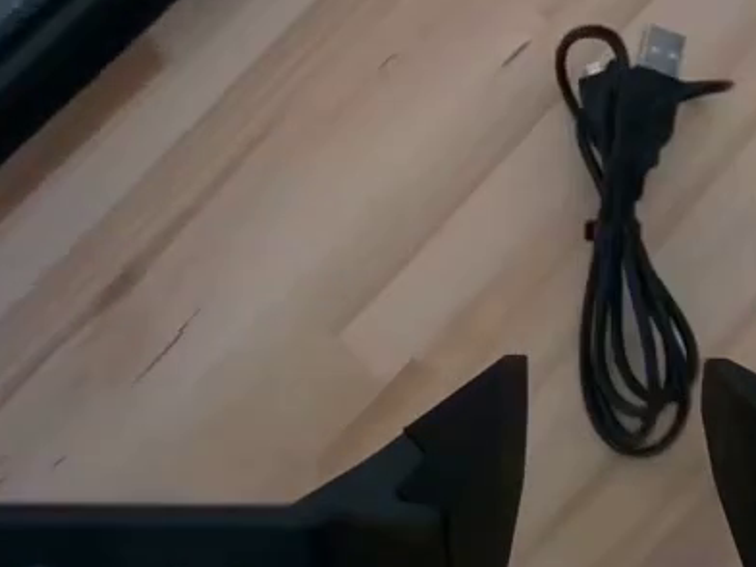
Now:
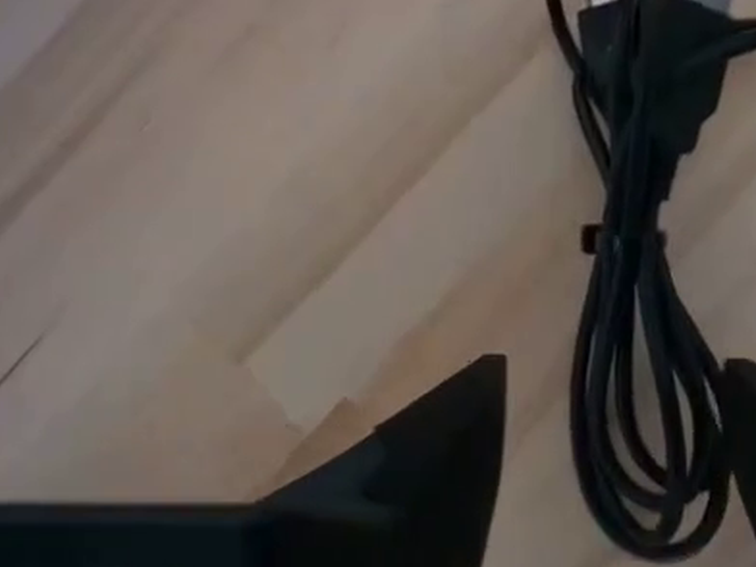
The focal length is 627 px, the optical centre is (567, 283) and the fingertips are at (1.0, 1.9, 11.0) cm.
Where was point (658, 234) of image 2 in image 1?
[635, 223]
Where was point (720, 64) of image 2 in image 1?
[672, 106]
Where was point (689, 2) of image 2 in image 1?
[649, 70]
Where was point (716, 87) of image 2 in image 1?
[670, 121]
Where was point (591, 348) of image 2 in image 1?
[593, 312]
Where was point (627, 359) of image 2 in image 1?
[619, 316]
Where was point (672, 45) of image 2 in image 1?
[639, 98]
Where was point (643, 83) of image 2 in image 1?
[620, 123]
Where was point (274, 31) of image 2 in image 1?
[363, 103]
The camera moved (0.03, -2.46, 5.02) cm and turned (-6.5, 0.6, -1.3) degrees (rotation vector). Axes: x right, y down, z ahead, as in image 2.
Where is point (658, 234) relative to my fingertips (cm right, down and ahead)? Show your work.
Match in image 1: (635, 223)
Lens distortion: small
Corrected for the turn = (635, 223) rotated by (6.5, -0.6, 1.3) degrees = (632, 152)
Shift in y = 152 - 234 = -82 px
Pixels from centre = 152 - 283 = -131 px
Depth = (focal length × move down - pixels from centre × move ahead) / shift = (627 × (-2.46) - (-131) × 5.02) / (-82) = (-1542.42 - (-657.62)) / (-82) = -884.8 / (-82) = 10.8 cm
Right of the camera = (x - centre x) × depth / focal length = (658 - 567) × 10.8 / 627 = 1.6 cm
Down from the camera = (y - centre y) × depth / focal length = (234 - 283) × 10.8 / 627 = -0.8 cm
From the fingertips = (right, down, depth) - fingertips = (1.6, -0.8, 10.8) - (1.0, 1.9, 11.0) = (0.6, -2.7, -0.2) cm
Would the fingertips close on that exact spot? no
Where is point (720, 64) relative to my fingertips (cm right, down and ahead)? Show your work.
Match in image 1: (672, 106)
Lens distortion: small
Corrected for the turn = (672, 106) rotated by (6.5, -0.6, 1.3) degrees = (674, 29)
Shift in x = 674 - 720 = -46 px
Pixels from centre = 674 - 567 = 107 px
Depth = (focal length × move right - pixels from centre × move ahead) / shift = (627 × 0.03 - 107 × 5.02) / (-46) = (18.81 - 537.14) / (-46) = -518.33 / (-46) = 11.3 cm
Right of the camera = (x - centre x) × depth / focal length = (720 - 567) × 11.3 / 627 = 2.8 cm
Down from the camera = (y - centre y) × depth / focal length = (64 - 283) × 11.3 / 627 = -3.9 cm
From the fingertips = (right, down, depth) - fingertips = (2.8, -3.9, 11.3) - (1.0, 1.9, 11.0) = (1.8, -5.8, 0.3) cm
Would the fingertips close on that exact spot? no
